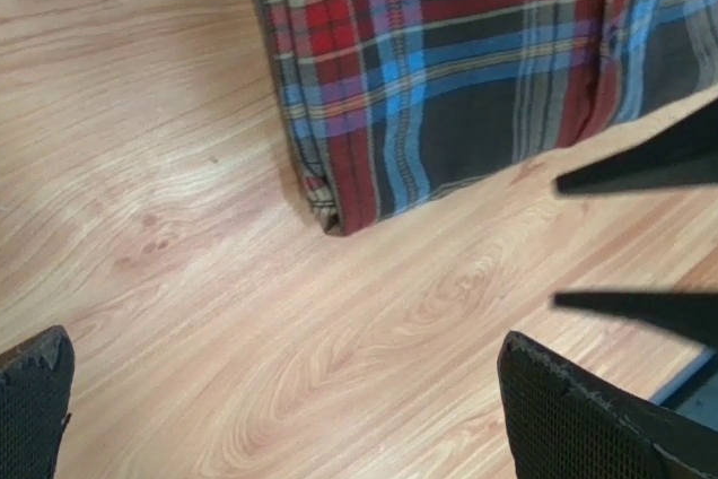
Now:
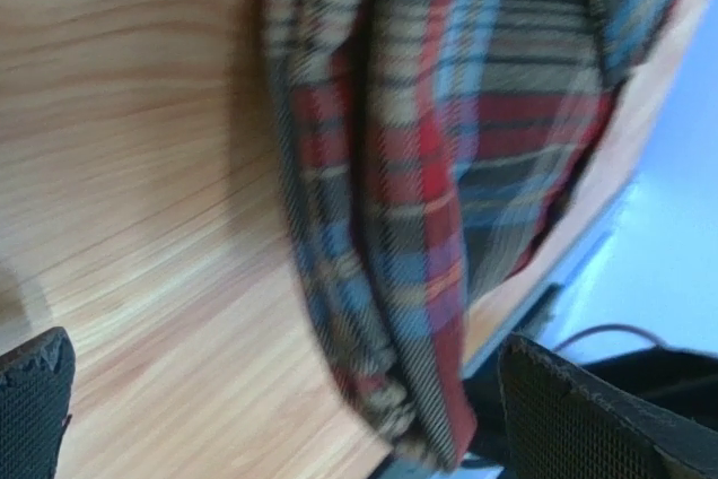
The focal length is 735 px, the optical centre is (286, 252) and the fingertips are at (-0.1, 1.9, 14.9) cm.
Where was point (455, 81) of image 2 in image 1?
out of view
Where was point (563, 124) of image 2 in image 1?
out of view
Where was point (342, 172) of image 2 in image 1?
[291, 55]
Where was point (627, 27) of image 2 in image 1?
out of view
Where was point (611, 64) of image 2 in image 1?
out of view
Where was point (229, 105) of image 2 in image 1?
[258, 21]
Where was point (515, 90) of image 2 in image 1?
out of view
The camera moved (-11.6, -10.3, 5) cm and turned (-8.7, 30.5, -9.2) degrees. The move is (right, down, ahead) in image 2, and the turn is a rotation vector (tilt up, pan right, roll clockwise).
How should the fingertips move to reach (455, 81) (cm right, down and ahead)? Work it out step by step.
Match in image 1: out of view, so can't triangulate
Depth ≈ 18.6 cm
Right of the camera = (x − centre x) × depth ÷ focal length = (455 − 286) × 18.6 ÷ 735 = 4.3 cm
Down from the camera = (y − centre y) × depth ÷ focal length = (81 − 252) × 18.6 ÷ 735 = -4.3 cm
From the fingertips = (right, down, depth) − fingertips = (4.3, -4.3, 18.6) − (-0.1, 1.9, 14.9) = (4.4, -6.2, 3.7) cm
Would closing now pinch that exact spot? no
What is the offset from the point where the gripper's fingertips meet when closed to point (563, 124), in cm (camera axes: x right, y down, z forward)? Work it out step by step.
Match in image 1: out of view, so can't triangulate
Depth ≈ 23.3 cm
Right of the camera = (x − centre x) × depth ÷ focal length = (563 − 286) × 23.3 ÷ 735 = 8.8 cm
Down from the camera = (y − centre y) × depth ÷ focal length = (124 − 252) × 23.3 ÷ 735 = -4.1 cm
From the fingertips = (right, down, depth) − fingertips = (8.8, -4.1, 23.3) − (-0.1, 1.9, 14.9) = (8.9, -6.0, 8.4) cm
Would closing now pinch that exact spot? no
